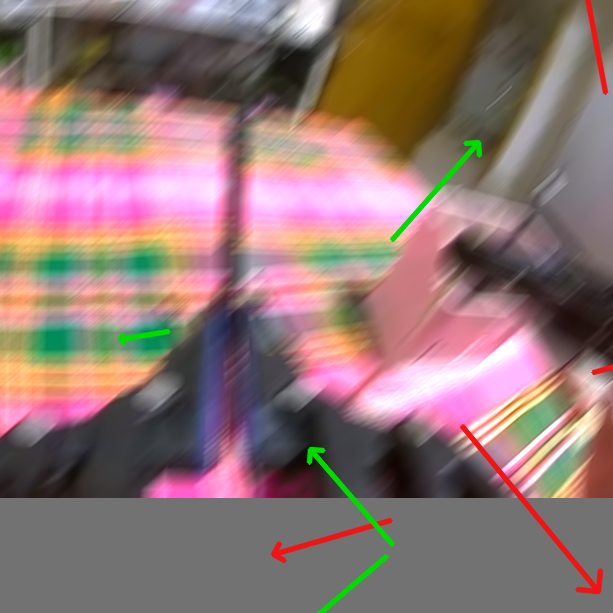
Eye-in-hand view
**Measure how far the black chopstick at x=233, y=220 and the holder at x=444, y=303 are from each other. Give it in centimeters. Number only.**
24.2

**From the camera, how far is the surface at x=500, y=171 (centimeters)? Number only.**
290.0

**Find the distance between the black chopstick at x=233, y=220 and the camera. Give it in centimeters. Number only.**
10.1

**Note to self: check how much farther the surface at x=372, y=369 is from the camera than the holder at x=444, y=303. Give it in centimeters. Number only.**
5.3

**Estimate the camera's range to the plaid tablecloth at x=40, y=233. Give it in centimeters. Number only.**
30.4

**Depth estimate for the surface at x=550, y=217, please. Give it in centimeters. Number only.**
107.0

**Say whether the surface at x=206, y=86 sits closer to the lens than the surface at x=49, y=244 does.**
no

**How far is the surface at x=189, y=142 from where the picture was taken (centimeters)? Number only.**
50.9

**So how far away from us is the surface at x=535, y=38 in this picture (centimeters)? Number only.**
295.3

